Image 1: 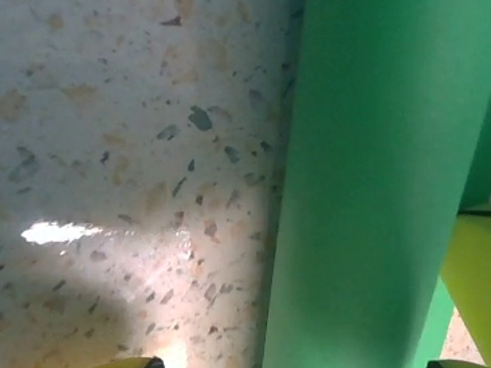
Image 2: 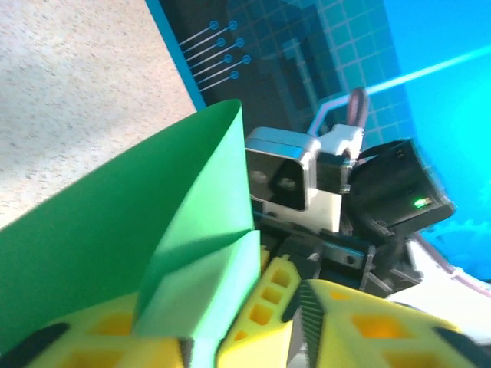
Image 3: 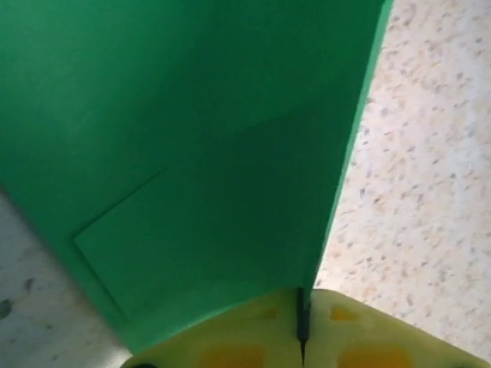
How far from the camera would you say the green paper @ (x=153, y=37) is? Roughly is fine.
85 mm
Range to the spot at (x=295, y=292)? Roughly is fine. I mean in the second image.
155 mm
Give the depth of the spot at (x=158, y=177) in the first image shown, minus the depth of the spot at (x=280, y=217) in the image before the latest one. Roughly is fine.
-120 mm
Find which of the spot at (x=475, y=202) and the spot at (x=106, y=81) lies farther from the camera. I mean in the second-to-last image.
the spot at (x=475, y=202)
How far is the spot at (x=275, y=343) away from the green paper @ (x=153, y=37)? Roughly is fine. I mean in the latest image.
56 mm
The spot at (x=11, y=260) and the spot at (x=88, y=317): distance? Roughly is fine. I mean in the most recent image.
19 mm
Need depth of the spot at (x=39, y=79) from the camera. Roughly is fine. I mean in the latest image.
77 mm
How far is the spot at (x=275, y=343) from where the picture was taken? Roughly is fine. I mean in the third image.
70 mm
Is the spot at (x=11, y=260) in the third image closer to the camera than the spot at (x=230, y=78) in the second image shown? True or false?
true
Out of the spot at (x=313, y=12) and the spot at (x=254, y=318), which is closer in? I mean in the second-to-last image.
the spot at (x=254, y=318)
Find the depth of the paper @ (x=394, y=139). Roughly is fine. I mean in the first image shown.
76 mm
